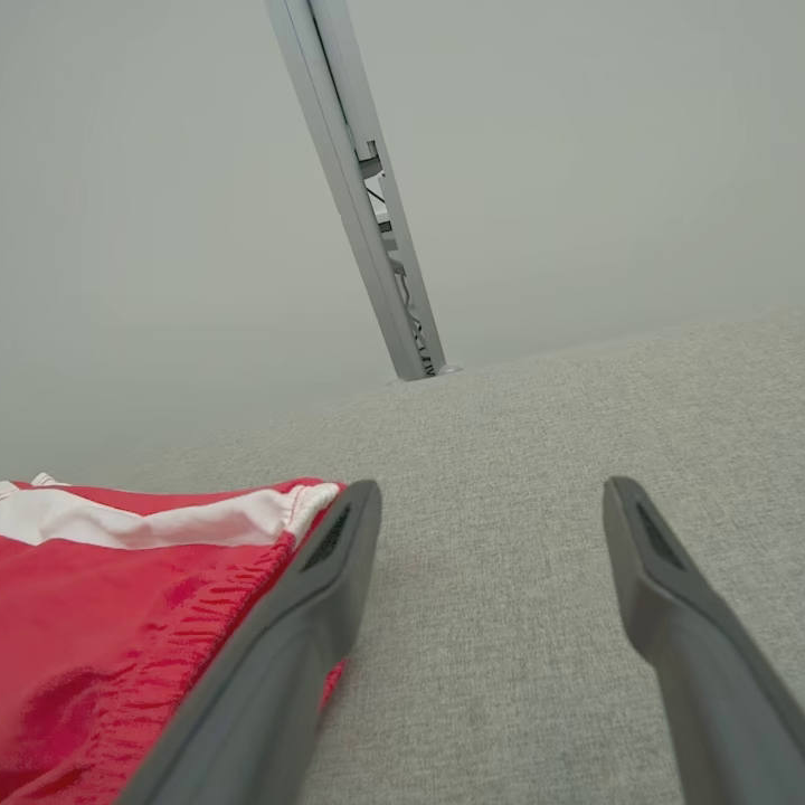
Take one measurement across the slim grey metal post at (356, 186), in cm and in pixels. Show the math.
Physical span ≈ 6.8 cm
Endpoints: (330, 194), (392, 176)
Span in pixels = √((392 − 330)² + (194 − 176)²) = 65 px
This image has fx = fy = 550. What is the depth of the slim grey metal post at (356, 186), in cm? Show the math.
Distance = focal length × physical span ÷ span in pixels = 550 × 6.8 ÷ 65 = 57.5 cm
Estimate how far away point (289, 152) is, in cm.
56.3
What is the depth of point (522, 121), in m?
0.559
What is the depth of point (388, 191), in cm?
59.3
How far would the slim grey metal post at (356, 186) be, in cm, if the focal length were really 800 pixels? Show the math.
Distance = focal length × physical span ÷ span in pixels = 800 × 6.8 ÷ 65 = 83.7 cm
